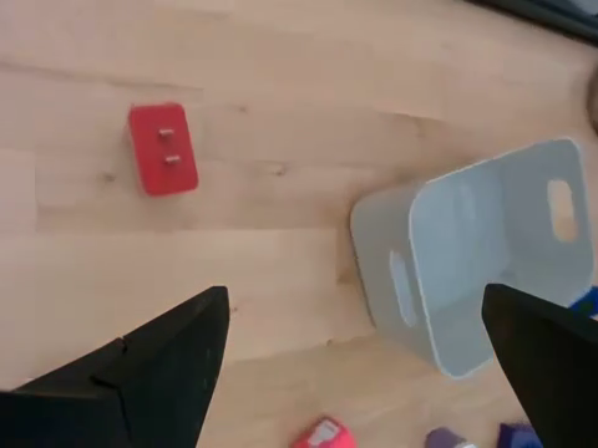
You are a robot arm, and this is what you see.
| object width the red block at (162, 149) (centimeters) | 2.7 |
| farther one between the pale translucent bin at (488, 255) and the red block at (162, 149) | pale translucent bin |
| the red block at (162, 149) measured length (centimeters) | 4.3 |
